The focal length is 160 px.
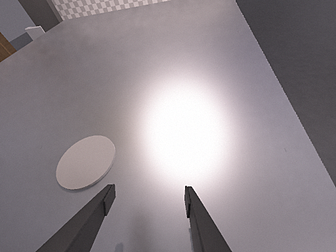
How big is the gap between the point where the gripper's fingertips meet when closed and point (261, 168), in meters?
0.131

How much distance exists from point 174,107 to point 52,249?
0.765 ft

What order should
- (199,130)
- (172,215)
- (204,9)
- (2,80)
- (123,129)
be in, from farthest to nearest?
(204,9) → (2,80) → (123,129) → (199,130) → (172,215)

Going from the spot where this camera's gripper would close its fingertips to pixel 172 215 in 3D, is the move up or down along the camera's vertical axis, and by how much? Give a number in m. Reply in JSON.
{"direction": "down", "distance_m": 0.032}

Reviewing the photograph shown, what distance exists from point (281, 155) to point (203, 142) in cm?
9.3

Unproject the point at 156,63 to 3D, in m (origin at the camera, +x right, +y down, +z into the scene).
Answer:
(-0.030, -0.153, 0.397)

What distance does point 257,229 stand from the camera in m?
0.153

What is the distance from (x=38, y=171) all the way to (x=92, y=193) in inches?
4.29

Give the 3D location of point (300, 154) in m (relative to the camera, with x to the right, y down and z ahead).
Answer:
(0.159, 0.034, 0.192)

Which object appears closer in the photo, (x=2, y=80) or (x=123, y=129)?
(x=123, y=129)

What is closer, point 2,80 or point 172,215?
point 172,215

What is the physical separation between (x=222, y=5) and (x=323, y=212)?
696mm

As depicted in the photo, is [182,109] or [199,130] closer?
[199,130]

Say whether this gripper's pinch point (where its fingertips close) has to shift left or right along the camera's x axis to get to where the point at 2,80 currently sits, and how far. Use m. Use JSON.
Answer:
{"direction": "left", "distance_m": 0.491}

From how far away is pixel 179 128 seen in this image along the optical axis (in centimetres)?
25.0

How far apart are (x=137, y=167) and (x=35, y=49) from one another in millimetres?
744

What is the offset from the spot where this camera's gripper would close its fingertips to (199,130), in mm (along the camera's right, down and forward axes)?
(65, -56, 83)

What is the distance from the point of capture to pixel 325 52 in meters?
1.566

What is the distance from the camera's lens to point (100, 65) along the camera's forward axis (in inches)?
17.57

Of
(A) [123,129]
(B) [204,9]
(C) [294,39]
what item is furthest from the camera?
(C) [294,39]

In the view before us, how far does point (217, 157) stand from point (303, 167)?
9.3cm

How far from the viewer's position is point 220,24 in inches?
19.15

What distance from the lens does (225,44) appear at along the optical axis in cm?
40.1

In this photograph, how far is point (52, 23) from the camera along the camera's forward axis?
3.424ft

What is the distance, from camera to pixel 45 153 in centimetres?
26.5

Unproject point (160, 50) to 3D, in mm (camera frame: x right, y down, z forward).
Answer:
(-21, -209, 443)

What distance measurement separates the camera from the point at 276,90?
268 mm
